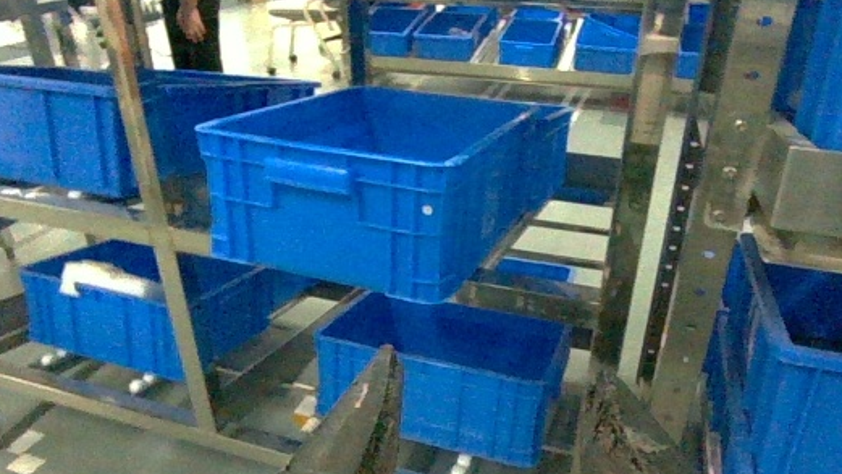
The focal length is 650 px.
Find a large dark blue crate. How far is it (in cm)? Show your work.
Position in the image: (506, 398)
Endpoints: (317, 341), (552, 399)
Span in the image = sqrt((552 - 317)^2 + (399 - 341)^2) = 242 px
True span: about 42.1 cm
Depth = focal length * true span / span in the image = 650 * 42.1 / 242 = 113.1 cm
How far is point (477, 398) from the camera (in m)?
1.090
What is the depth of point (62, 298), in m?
1.308
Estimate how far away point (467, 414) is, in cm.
111.0
